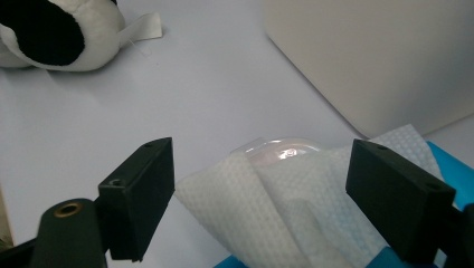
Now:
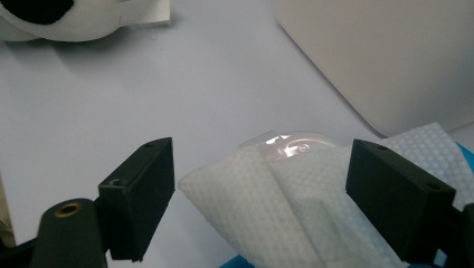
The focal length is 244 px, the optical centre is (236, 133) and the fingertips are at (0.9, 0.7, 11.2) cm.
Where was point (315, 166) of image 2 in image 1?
[301, 169]
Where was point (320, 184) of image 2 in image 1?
[306, 186]
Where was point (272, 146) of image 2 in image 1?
[260, 152]
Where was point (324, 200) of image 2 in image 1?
[309, 200]
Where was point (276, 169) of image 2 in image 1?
[264, 173]
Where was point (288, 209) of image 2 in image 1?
[272, 208]
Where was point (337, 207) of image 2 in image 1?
[321, 206]
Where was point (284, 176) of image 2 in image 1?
[272, 180]
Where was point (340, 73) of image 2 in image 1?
[325, 80]
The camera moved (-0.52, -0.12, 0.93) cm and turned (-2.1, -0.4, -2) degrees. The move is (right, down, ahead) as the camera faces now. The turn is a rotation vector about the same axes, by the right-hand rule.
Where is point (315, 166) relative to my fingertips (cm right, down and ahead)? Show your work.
In image 1: (301, 169)
Lens distortion: small
Without the rotation = (301, 169) rotated by (2.1, 0.4, 2) degrees = (301, 162)
Parallax in x = 301 - 315 = -14 px
Pixels from centre = 301 - 236 = 65 px
Depth = (focal length * move right - pixels from centre * move ahead) / parallax = (244 * (-0.52) - 65 * 0.93) / (-14) = (-126.88 - 60.45) / (-14) = -187.33 / (-14) = 13.4 cm
Right of the camera = (x - centre x) * depth / focal length = (315 - 236) * 13.4 / 244 = 4.3 cm
Down from the camera = (y - centre y) * depth / focal length = (166 - 133) * 13.4 / 244 = 1.8 cm
From the fingertips = (right, down, depth) - fingertips = (4.3, 1.8, 13.4) - (0.9, 0.7, 11.2) = (3.4, 1.1, 2.2) cm
Would the fingertips close on that exact spot? no
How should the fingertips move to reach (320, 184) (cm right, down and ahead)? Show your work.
In image 1: (306, 186)
Lens distortion: small
Without the rotation = (306, 186) rotated by (2.1, 0.4, 2) degrees = (306, 179)
Parallax in x = 306 - 320 = -14 px
Pixels from centre = 306 - 236 = 70 px
Depth = (focal length * move right - pixels from centre * move ahead) / parallax = (244 * (-0.52) - 70 * 0.93) / (-14) = (-126.88 - 65.1) / (-14) = -191.98 / (-14) = 13.7 cm
Right of the camera = (x - centre x) * depth / focal length = (320 - 236) * 13.7 / 244 = 4.7 cm
Down from the camera = (y - centre y) * depth / focal length = (184 - 133) * 13.7 / 244 = 2.9 cm
From the fingertips = (right, down, depth) - fingertips = (4.7, 2.9, 13.7) - (0.9, 0.7, 11.2) = (3.8, 2.2, 2.5) cm
Would the fingertips close on that exact spot? no
